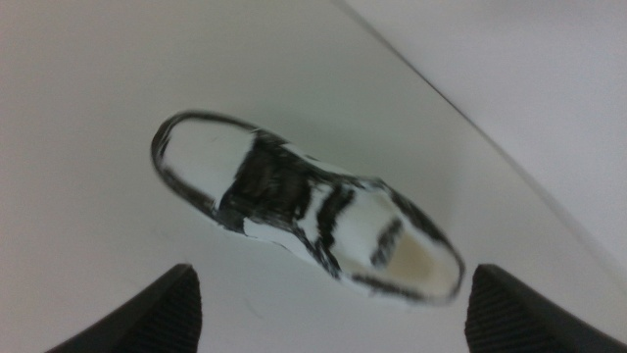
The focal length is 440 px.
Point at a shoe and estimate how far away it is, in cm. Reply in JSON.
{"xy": [281, 197], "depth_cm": 19.5}
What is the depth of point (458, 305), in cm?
25.2
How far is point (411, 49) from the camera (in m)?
0.259
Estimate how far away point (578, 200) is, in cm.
25.7
